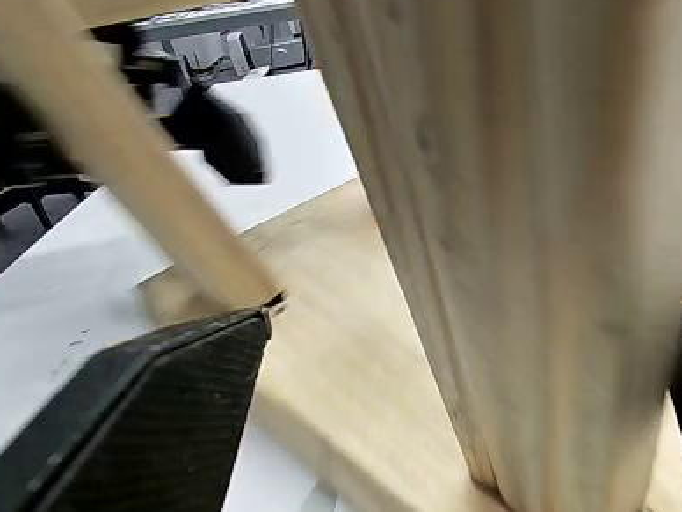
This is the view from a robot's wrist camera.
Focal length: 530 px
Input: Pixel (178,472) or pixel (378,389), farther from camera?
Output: pixel (378,389)
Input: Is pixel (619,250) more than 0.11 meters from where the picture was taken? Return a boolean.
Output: false
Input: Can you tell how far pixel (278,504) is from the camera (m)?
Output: 0.158
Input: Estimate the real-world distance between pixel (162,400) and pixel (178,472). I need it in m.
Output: 0.011
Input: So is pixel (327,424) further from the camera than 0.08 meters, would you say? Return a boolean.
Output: true
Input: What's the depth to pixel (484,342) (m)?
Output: 0.076
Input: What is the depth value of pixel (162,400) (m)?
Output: 0.072
